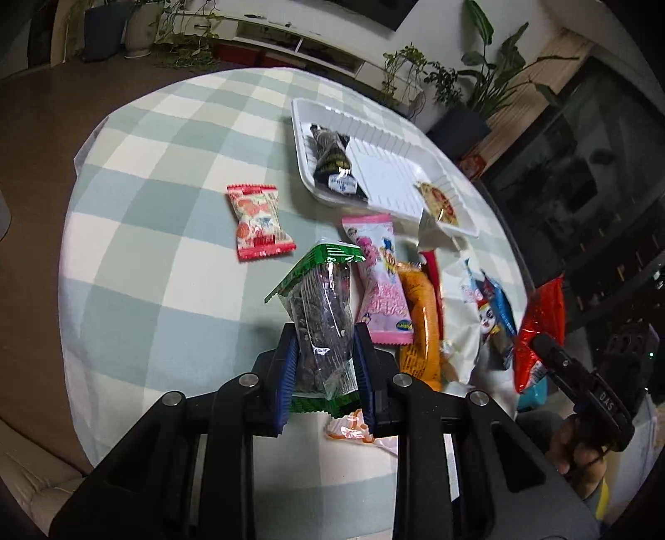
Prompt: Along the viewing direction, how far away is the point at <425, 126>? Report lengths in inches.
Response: 75.0 in from the camera.

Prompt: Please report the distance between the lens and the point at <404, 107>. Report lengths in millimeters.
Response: That's 1740 mm.

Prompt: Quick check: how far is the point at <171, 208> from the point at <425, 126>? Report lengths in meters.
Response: About 2.333 m, straight-line.

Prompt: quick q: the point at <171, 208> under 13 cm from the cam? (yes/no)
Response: No.

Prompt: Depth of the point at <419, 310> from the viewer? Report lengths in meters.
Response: 0.186 m, roughly.

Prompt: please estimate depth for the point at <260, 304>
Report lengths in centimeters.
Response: It's 16.8 cm away.

